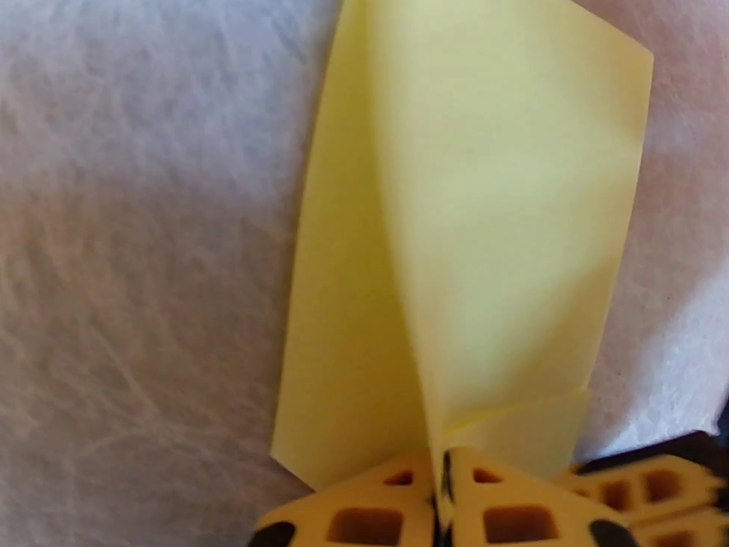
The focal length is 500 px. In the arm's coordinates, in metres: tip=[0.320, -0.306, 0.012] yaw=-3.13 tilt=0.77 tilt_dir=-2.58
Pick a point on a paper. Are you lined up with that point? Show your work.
Paper: pixel (481, 129)
Spot straight below the gripper: (400, 441)
Gap right in the image ≈ 0.018 m
Gap up in the image ≈ 0.061 m
Image right, in the arm's axes = (cos(yaw), sin(yaw)) = (cos(-3.13), sin(-3.13)) = (-1.000, -0.012)
Image up, in the arm's axes = (-sin(yaw), cos(yaw)) = (0.012, -1.000)
Move = gap right * image right + gap up * image up = 0.018 * (-1.000, -0.012) + 0.061 * (0.012, -1.000) = (-0.017, -0.061) m
Goal = tip + move = (0.320, -0.306) + (-0.017, -0.061) = (0.303, -0.367) m
Length of the move = sqrt((-0.017)^2 + (-0.061)^2) = 0.063 m
Lined up (within 0.02 m)? 0.063 >= 0.02, so no
